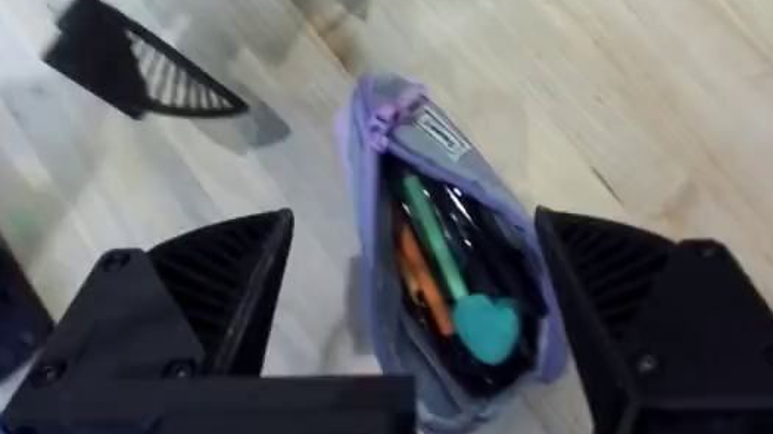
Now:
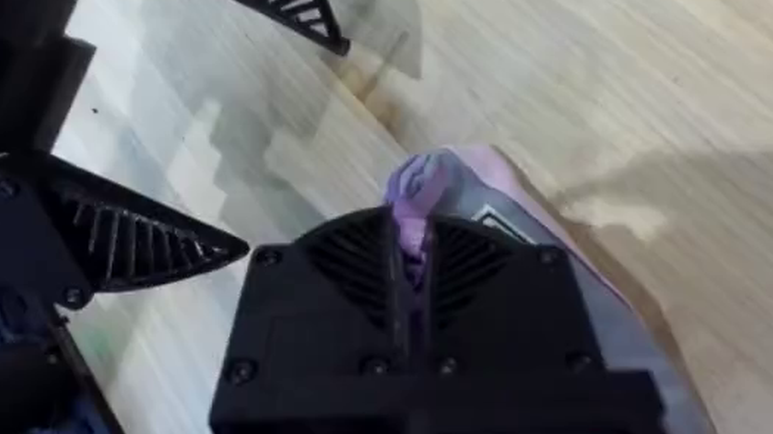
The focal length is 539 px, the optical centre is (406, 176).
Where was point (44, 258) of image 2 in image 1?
[113, 81]
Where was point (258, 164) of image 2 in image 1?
[222, 73]
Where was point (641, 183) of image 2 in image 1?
[511, 116]
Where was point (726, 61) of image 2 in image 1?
[567, 48]
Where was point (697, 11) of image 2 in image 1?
[554, 16]
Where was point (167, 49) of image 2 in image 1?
out of view
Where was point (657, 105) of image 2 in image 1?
[526, 69]
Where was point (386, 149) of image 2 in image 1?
[338, 76]
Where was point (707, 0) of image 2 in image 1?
[560, 11]
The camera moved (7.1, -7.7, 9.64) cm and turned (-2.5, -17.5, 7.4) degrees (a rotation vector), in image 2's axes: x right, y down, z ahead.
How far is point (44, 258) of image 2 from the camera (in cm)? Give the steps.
Match in image 1: (113, 81)
Lens distortion: small
With the camera's turn undone = (113, 81) rotated by (2.5, 17.5, -7.4) degrees = (290, 93)
Disparity in x = 290 - 44 = 246 px
Pixels from centre = 290 - 406 = -116 px
Depth = (focal length · move right - pixels from centre · move ahead) / disparity = (539 · 7.1 - (-116) · 9.64) / 246 = (3826.9 - (-1118.24)) / 246 = 4945.14 / 246 = 20.1 cm
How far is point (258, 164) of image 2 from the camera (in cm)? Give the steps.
Match in image 1: (222, 73)
Lens distortion: small
With the camera's turn undone = (222, 73) rotated by (2.5, 17.5, -7.4) degrees = (380, 68)
Disparity in x = 380 - 258 = 122 px
Pixels from centre = 380 - 406 = -26 px
Depth = (focal length · move right - pixels from centre · move ahead) / disparity = (539 · 7.1 - (-26) · 9.64) / 122 = (3826.9 - (-250.64)) / 122 = 4077.54 / 122 = 33.4 cm
